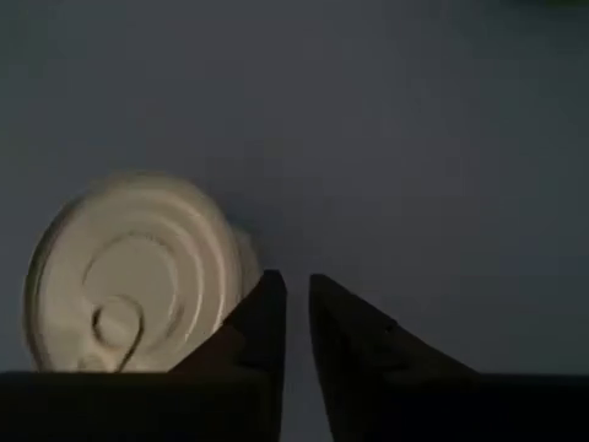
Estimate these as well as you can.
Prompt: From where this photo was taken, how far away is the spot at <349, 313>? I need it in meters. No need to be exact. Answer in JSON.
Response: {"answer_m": 0.08}

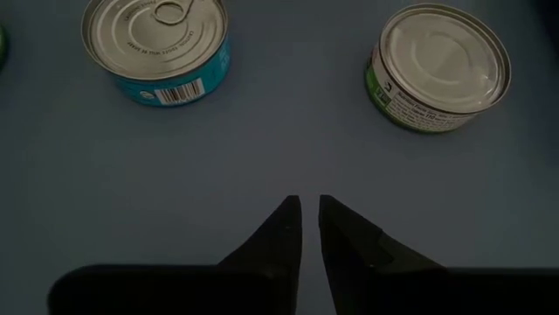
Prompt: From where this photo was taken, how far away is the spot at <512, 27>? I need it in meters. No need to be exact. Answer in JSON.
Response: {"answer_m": 0.24}

